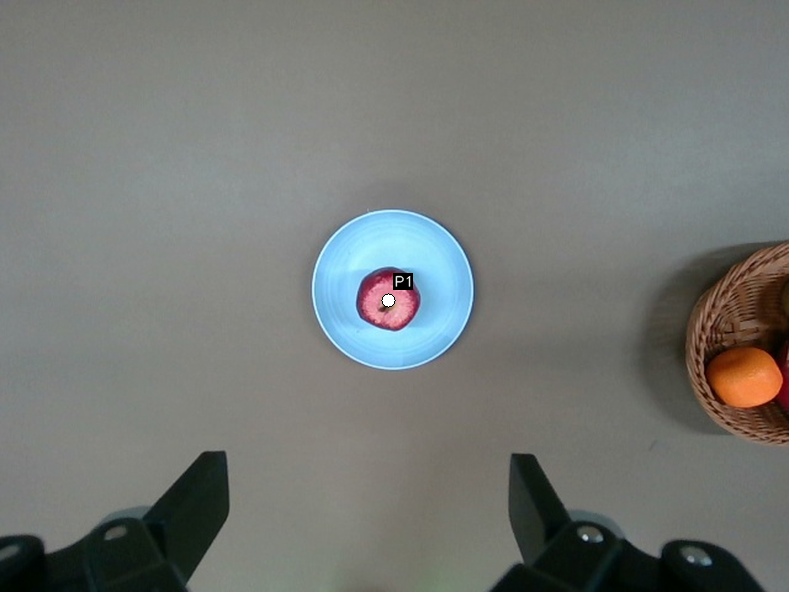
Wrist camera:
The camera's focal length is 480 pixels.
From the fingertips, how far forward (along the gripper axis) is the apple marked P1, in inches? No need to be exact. 15
